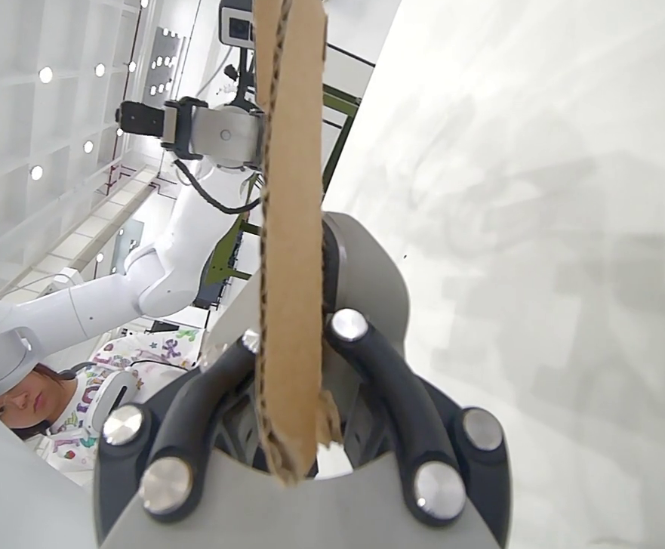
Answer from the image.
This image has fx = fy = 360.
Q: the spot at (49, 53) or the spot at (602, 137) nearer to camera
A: spot at (602, 137)
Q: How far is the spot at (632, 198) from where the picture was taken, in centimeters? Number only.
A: 17.4
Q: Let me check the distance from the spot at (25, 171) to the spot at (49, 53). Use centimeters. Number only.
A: 160.9
